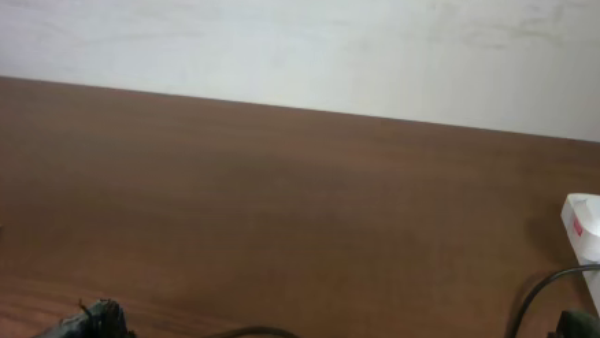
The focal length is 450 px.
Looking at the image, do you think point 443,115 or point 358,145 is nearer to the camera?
point 358,145

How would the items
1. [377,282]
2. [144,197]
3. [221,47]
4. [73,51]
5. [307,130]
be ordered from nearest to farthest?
[377,282] < [144,197] < [307,130] < [221,47] < [73,51]

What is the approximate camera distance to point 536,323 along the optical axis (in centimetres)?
30.3

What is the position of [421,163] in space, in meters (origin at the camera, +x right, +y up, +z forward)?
(0.142, 0.007, 0.506)

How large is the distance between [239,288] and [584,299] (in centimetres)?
26.4

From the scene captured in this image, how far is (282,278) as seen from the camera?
0.35 m

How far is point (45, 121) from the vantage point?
0.61m

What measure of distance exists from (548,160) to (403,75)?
212mm

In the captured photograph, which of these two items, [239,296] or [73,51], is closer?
[239,296]

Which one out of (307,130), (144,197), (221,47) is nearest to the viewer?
(144,197)

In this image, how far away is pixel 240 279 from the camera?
0.35 m

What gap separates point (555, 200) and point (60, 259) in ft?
1.51

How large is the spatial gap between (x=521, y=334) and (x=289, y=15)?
1.510ft

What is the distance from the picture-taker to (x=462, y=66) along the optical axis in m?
0.56

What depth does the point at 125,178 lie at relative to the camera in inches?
18.89

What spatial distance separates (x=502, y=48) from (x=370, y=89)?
0.18 metres

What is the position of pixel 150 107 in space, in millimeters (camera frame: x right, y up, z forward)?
(-207, 87, 644)

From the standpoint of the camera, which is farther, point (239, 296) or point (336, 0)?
point (336, 0)

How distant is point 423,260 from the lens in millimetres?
363

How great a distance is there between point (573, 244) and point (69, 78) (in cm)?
72.3

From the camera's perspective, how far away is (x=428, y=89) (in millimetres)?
583

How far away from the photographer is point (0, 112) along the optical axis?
2.059 feet

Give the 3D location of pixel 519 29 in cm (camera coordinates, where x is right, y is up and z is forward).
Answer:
(26.9, 17.1, 51.6)
